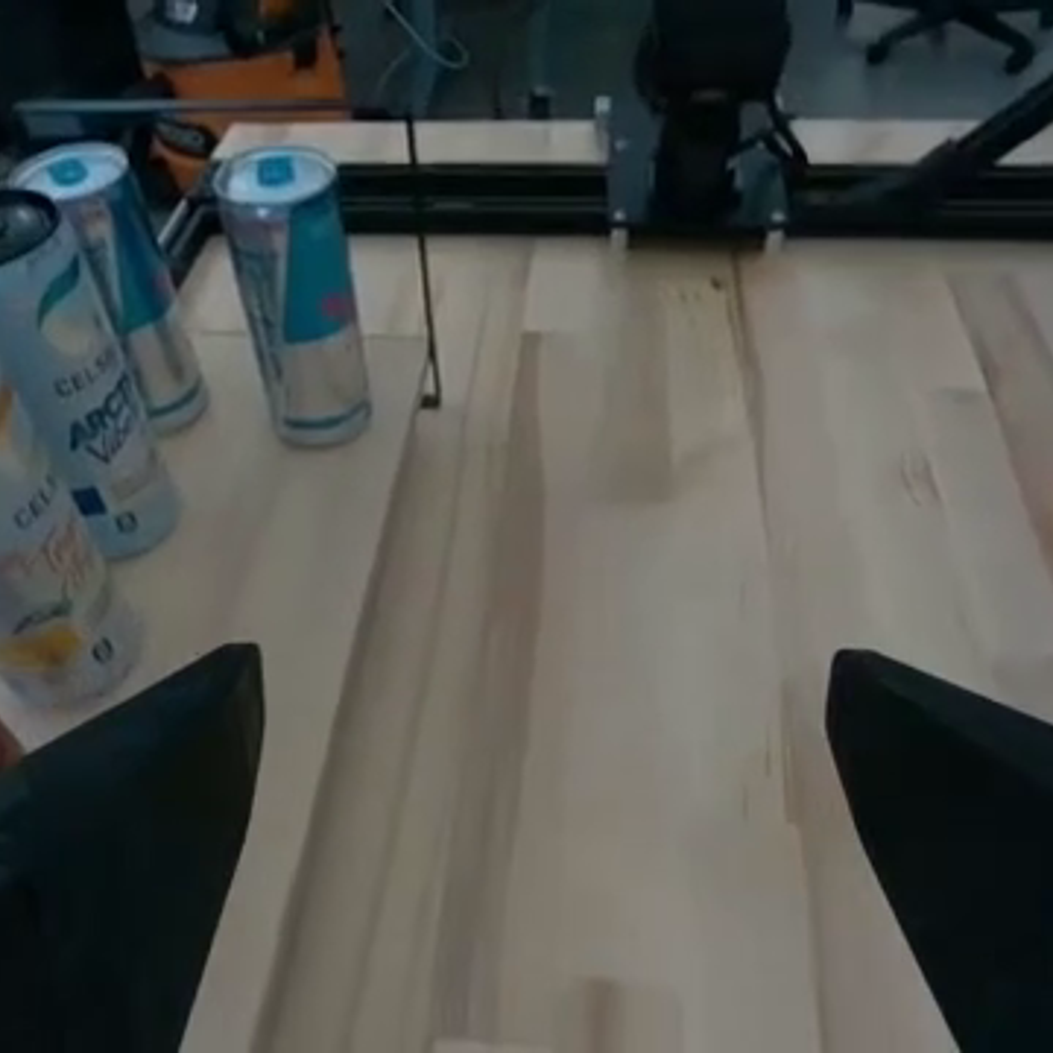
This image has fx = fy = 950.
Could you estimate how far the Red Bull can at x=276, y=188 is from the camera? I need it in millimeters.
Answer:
approximately 391 mm
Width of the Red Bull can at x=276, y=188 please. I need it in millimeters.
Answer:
approximately 50 mm
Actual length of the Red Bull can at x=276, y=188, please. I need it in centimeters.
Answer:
approximately 14.1 cm
